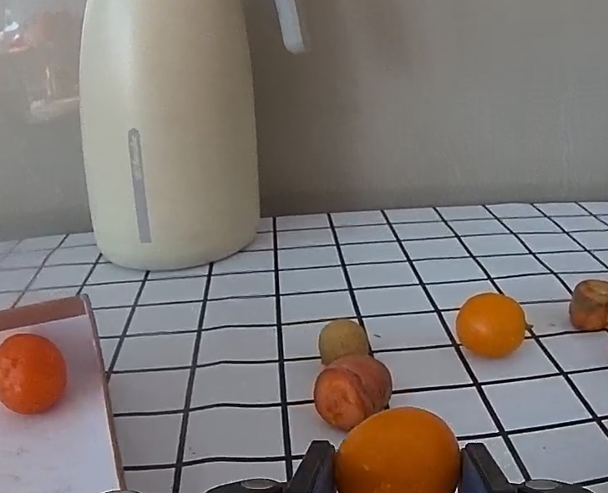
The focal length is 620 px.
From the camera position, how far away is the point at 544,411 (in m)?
0.264

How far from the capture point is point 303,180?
0.569 metres

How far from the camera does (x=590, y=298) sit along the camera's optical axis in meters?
0.323

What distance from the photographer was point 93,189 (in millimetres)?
438

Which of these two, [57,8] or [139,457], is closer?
[139,457]

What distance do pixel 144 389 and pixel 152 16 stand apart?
240mm

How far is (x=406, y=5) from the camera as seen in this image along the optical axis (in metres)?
0.520

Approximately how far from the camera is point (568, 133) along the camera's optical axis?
564mm

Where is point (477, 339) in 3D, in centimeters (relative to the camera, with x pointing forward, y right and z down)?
(30.5, 8.7, 4.6)

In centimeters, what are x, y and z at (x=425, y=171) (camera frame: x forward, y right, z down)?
(57.1, 11.1, -7.0)

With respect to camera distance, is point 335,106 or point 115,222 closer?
point 115,222

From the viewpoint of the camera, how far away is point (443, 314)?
1.186 feet

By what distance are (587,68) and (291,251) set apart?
0.338 meters

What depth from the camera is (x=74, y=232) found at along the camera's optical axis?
0.571 meters

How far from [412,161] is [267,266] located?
199 millimetres

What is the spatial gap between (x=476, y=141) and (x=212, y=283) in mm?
289

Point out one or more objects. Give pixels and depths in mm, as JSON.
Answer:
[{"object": "smooth round orange citrus fruit", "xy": [397, 466], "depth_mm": 132}]

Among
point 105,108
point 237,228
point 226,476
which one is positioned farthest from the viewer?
point 237,228
